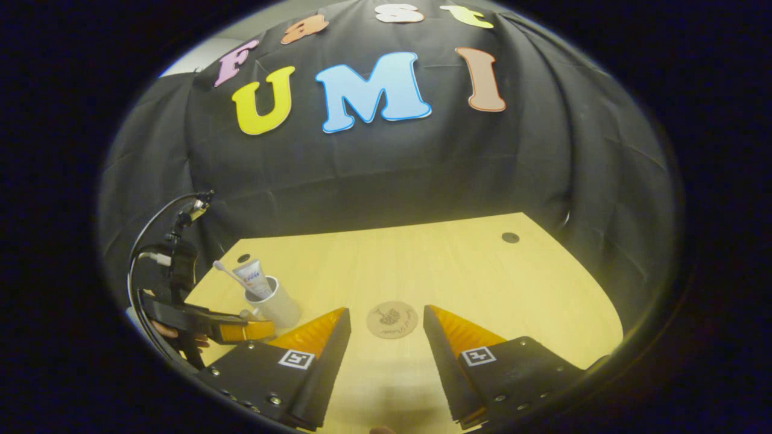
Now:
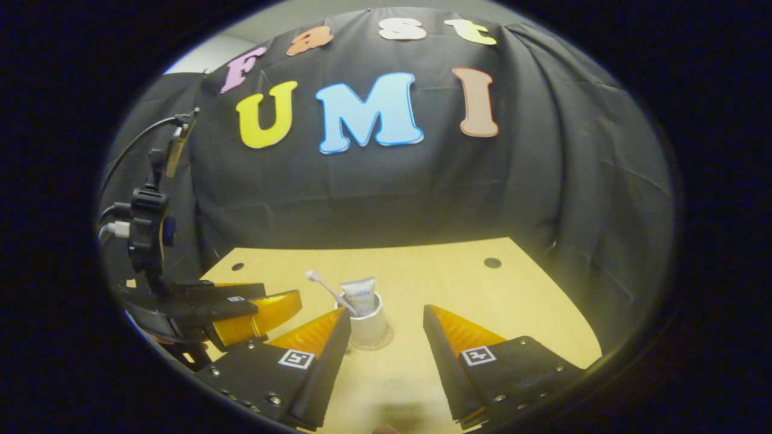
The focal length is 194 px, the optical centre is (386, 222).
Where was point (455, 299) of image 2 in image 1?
[477, 275]
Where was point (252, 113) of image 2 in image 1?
[249, 101]
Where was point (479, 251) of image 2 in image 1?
[495, 226]
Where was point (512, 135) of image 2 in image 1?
[519, 111]
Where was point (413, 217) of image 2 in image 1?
[424, 194]
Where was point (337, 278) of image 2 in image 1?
[349, 263]
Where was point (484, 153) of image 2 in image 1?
[492, 128]
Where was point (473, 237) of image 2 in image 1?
[486, 214]
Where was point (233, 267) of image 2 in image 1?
[239, 259]
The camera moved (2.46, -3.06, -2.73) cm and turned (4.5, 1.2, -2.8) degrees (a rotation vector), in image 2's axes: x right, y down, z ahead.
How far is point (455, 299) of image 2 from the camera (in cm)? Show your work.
Match in image 1: (477, 275)
Lens distortion: too large to triangulate
Depth by eye ≈ 38.7 cm
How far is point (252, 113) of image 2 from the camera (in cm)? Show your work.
Match in image 1: (249, 101)
Lens distortion: too large to triangulate
Depth by eye ≈ 54.9 cm
